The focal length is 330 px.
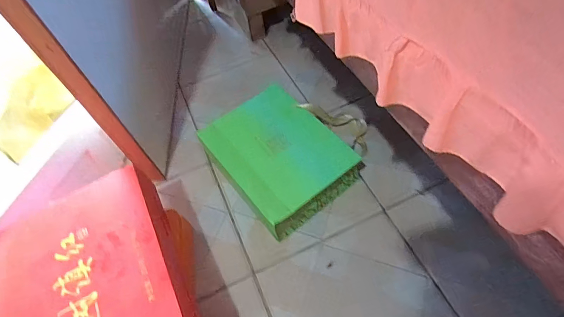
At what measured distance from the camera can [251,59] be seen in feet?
3.293

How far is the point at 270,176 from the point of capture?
0.683 m

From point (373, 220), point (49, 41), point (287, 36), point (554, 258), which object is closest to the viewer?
point (554, 258)

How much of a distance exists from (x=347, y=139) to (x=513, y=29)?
0.553m

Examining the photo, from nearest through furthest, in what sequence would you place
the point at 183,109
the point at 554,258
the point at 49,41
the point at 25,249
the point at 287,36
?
the point at 554,258
the point at 49,41
the point at 25,249
the point at 183,109
the point at 287,36

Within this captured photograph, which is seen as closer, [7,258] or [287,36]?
[7,258]

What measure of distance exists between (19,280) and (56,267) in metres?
0.052

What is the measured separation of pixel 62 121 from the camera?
0.694m

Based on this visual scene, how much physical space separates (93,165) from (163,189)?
0.159 m

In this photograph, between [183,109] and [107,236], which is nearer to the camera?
[107,236]

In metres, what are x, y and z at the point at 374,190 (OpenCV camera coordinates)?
(0.205, 0.070, 0.735)

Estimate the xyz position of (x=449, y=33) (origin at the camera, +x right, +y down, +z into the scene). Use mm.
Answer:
(143, -107, 284)

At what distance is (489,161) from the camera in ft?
1.043

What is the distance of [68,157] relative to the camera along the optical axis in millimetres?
682

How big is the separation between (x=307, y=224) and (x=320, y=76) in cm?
44.5

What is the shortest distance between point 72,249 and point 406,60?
0.563 m

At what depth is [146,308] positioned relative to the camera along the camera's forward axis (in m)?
0.468

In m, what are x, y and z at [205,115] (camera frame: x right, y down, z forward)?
(-0.209, -0.118, 0.913)

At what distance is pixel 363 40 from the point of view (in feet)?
1.396

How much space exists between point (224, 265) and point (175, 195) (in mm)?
213

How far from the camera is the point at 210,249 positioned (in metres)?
0.694

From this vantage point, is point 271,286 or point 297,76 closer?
point 271,286

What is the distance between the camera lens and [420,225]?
67.4cm
